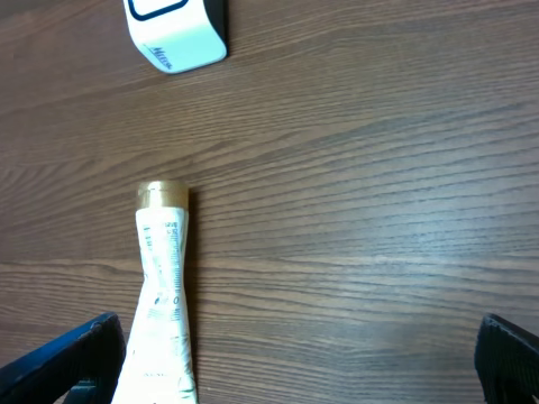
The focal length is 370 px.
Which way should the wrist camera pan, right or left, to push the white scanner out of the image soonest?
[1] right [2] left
[1]
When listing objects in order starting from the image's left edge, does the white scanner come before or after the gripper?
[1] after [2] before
[2]
